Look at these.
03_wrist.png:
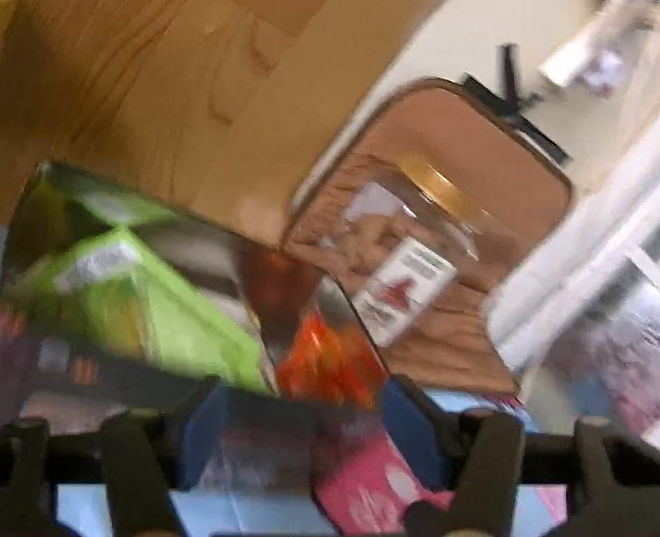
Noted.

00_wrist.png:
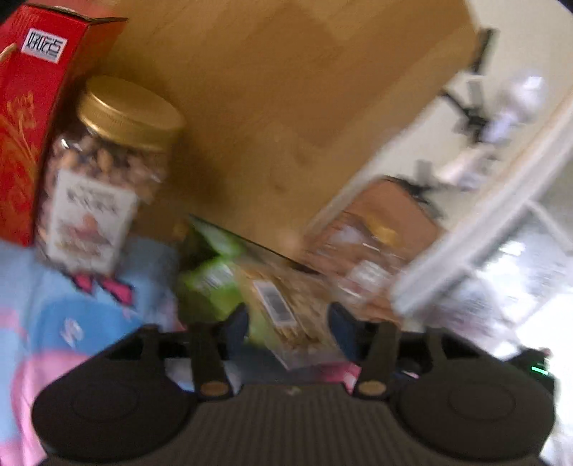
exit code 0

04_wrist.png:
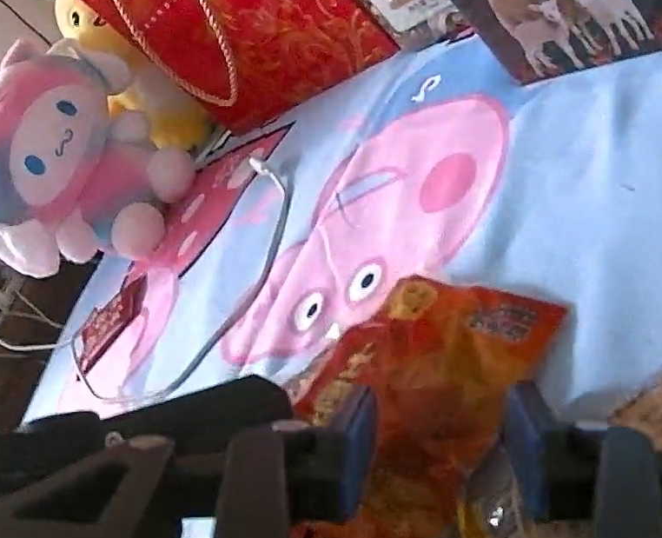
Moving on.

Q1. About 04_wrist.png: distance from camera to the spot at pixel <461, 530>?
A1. 14.9 cm.

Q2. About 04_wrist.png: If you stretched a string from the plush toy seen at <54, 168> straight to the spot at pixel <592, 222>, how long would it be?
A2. 42.3 cm.

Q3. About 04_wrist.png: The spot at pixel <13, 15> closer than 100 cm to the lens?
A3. Yes.

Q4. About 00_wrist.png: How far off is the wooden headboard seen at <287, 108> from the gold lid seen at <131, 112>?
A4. 19.6 cm.

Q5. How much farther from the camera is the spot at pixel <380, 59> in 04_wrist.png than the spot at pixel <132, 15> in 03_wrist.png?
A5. 12.4 cm.

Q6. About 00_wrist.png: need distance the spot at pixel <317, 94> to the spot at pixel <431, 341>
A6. 28.8 cm.

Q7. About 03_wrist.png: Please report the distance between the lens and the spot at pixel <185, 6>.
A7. 30.8 cm.

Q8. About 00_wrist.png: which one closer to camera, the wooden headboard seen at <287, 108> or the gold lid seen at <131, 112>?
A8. The gold lid.

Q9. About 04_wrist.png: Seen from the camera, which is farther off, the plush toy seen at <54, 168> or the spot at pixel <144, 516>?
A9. The plush toy seen at <54, 168>.

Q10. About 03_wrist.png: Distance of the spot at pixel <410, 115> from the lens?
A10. 43.5 cm.

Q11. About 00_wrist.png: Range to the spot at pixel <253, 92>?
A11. 25.4 cm.

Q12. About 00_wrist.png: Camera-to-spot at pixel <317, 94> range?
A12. 27.6 cm.

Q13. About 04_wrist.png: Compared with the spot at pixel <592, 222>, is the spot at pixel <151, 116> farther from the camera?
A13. Yes.

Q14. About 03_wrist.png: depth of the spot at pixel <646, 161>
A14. 61.2 cm.

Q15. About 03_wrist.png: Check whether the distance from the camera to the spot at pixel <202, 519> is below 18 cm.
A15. No.

